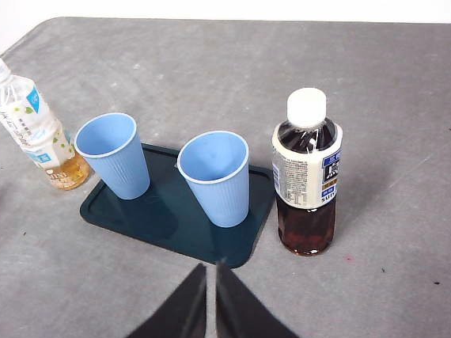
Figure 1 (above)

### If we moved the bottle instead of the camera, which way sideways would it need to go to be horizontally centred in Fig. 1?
left

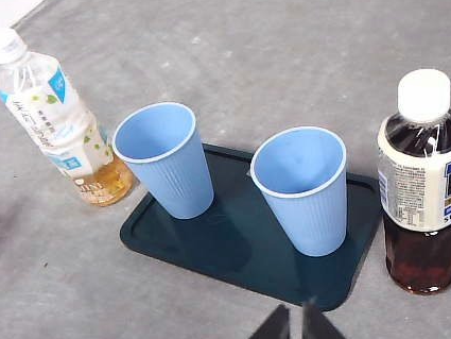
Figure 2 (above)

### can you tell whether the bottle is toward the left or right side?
right

